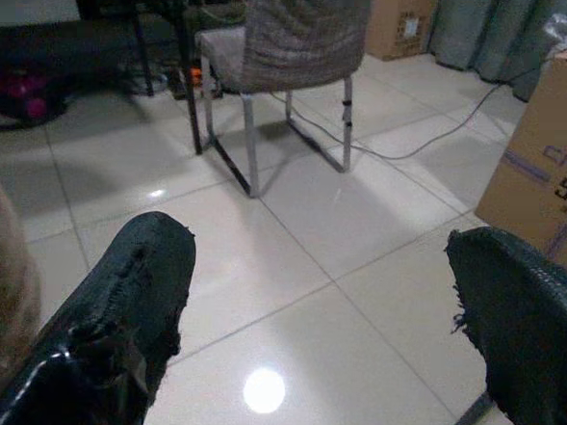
### Tell me the distance from the viewpoint to the spot at (117, 273). I need it in centimetres.
about 7.0 cm

### The spot at (285, 303) closer than 60 cm to the lens? True or false?
false

### In terms of distance to the camera, which is greater: the grey chair at pixel (293, 34) or the spot at (10, 289)?
the grey chair at pixel (293, 34)

### What's the distance from my viewpoint to the spot at (391, 339) in centimetres?
about 92.9 cm

